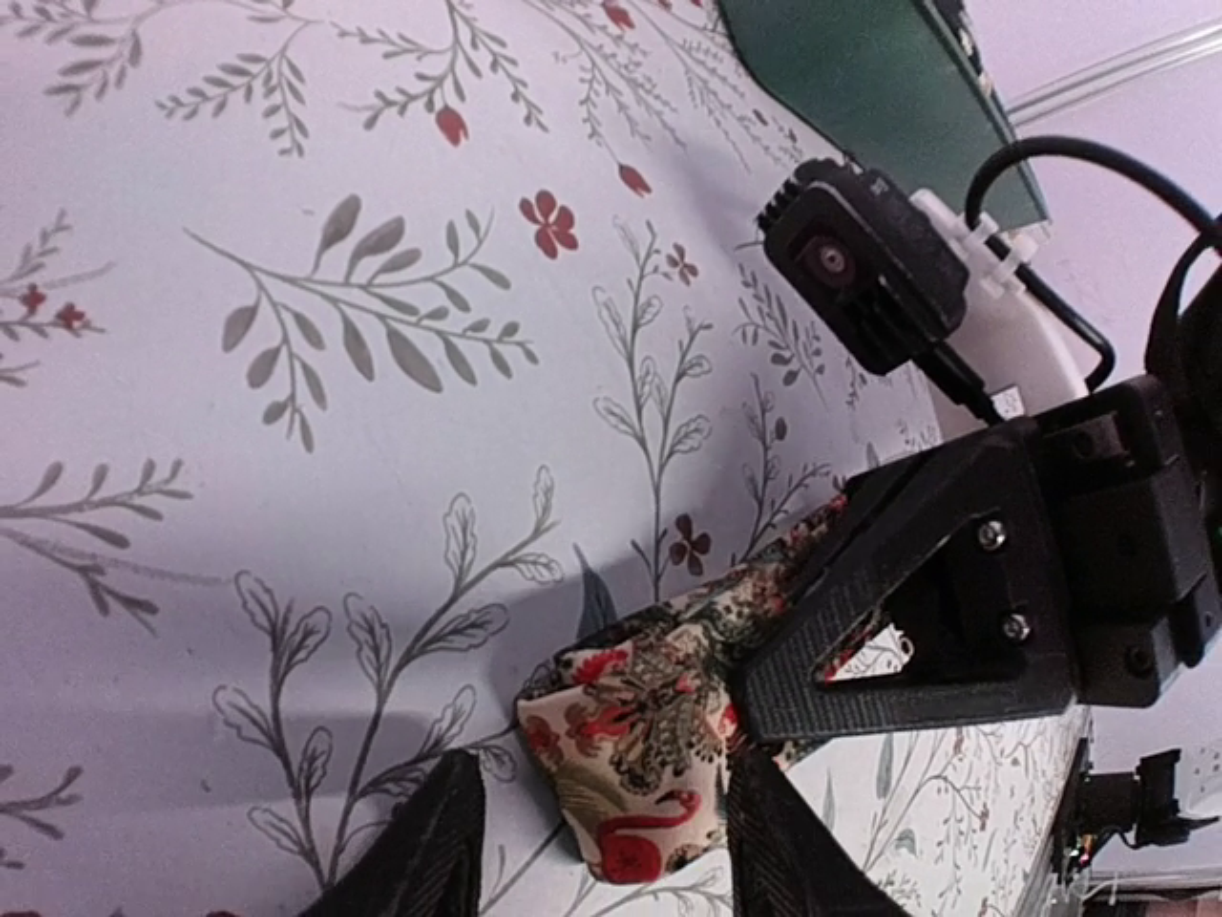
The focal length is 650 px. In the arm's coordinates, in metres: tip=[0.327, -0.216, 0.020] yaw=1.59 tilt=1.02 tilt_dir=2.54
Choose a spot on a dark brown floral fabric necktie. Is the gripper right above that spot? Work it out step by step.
Dark brown floral fabric necktie: pixel (640, 747)
Where the gripper would land: (592, 775)
Gap right in the picture ~ 0.005 m
Gap up in the picture ~ 0.005 m
Picture right, in the arm's axes = (cos(yaw), sin(yaw)) = (cos(1.59), sin(1.59)) = (-0.019, 1.000)
Picture up, in the arm's axes = (-sin(yaw), cos(yaw)) = (-1.000, -0.019)
Move = gap right * picture right + gap up * picture up = 0.005 * (-0.019, 1.000) + 0.005 * (-1.000, -0.019) = (-0.005, 0.005) m
Target = tip + move = (0.327, -0.216) + (-0.005, 0.005) = (0.322, -0.211) m
Length of the move = sqrt((-0.005)**2 + 0.005**2) = 0.007 m
Lined up (within 0.02 m)? 0.007 < 0.02, so yes
